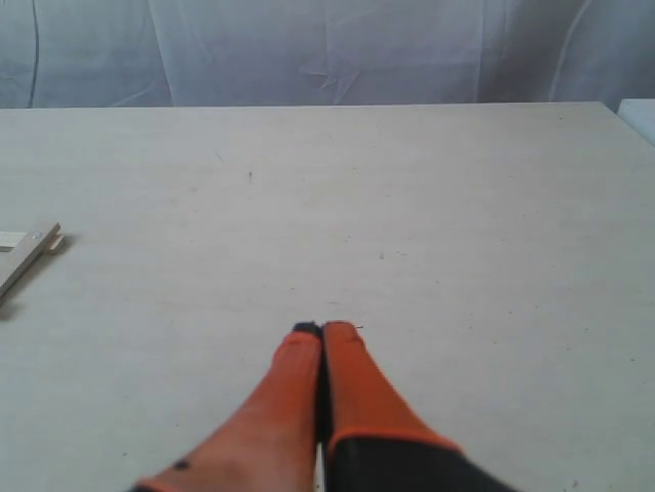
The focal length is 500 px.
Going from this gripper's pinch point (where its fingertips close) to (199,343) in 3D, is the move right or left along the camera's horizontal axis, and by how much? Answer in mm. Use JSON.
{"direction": "left", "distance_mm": 86}

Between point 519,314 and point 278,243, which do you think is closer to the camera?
point 519,314

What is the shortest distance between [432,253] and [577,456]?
7.09 inches

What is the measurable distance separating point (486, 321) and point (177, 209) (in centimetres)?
29.3

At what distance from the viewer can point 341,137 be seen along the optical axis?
23.24 inches

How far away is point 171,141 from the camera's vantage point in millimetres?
591

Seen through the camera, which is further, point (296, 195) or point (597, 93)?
point (597, 93)

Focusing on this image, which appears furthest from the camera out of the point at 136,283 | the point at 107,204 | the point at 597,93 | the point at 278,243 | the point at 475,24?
the point at 597,93

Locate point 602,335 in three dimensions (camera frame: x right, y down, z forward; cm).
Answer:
(18.5, 7.4, 34.0)

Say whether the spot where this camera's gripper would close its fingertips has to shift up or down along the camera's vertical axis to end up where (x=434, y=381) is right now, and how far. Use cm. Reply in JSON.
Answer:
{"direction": "down", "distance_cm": 6.5}

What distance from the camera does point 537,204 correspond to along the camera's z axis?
1.537 ft

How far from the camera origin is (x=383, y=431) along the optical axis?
74 millimetres

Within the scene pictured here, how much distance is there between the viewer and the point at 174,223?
458mm

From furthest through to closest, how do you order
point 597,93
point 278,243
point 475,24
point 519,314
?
point 597,93
point 475,24
point 278,243
point 519,314

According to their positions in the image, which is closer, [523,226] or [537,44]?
[523,226]

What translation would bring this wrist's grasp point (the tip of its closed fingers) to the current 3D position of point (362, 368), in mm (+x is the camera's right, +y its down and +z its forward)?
(7, -5, -27)

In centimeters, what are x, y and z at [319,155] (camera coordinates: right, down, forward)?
(-0.7, -7.7, 55.7)

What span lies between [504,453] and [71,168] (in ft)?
1.613

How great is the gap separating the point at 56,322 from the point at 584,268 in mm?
396

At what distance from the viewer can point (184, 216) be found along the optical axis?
46.6 cm

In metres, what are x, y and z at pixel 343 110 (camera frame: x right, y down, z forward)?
(0.022, -0.149, 0.656)

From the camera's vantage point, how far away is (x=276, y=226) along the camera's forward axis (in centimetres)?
45.1

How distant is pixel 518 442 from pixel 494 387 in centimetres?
3.5

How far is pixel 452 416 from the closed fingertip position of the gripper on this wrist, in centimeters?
20.5

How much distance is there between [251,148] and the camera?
1.884 feet

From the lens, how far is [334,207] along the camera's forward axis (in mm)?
473

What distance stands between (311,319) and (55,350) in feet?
0.568
